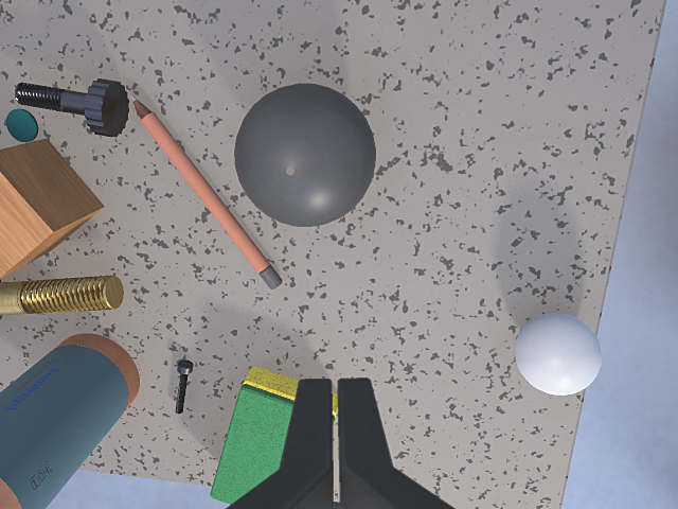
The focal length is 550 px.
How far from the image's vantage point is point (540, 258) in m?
0.298

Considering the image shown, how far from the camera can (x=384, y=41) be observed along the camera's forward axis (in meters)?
0.271

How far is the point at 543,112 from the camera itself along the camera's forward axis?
0.272m

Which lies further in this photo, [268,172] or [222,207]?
[222,207]

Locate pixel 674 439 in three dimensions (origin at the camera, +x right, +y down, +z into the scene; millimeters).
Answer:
(810, 447, 1333)

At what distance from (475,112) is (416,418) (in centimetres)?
18.7

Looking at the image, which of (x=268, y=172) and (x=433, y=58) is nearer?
(x=268, y=172)

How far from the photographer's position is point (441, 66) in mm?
271

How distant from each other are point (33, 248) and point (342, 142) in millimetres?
172

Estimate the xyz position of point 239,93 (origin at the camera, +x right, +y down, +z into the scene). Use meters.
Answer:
(-0.052, -0.084, 0.289)

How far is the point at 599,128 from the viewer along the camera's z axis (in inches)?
10.67

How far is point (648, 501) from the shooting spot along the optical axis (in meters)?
1.404

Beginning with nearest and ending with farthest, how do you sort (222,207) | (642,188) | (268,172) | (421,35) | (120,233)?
(268,172) < (421,35) < (222,207) < (120,233) < (642,188)

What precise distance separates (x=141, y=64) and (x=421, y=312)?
0.669 feet

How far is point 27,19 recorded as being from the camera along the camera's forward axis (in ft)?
0.956

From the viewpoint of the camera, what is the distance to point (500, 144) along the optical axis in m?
0.280

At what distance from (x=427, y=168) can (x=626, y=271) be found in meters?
1.091
